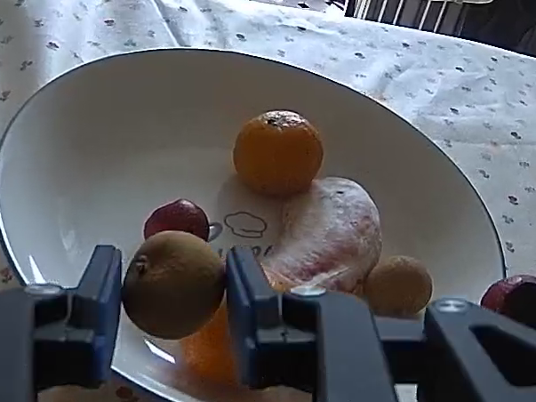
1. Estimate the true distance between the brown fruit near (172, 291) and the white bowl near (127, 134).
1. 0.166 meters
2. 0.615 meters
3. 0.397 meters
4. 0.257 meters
1. 0.166 meters
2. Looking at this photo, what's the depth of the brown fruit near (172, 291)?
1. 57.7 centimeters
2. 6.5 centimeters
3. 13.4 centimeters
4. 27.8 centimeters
3. 13.4 centimeters
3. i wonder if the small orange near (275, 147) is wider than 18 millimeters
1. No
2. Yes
2. Yes
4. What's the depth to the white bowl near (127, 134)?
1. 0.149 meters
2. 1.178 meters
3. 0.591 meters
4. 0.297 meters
4. 0.297 meters
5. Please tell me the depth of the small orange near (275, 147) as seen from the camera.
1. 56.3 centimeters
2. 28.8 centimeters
2. 28.8 centimeters
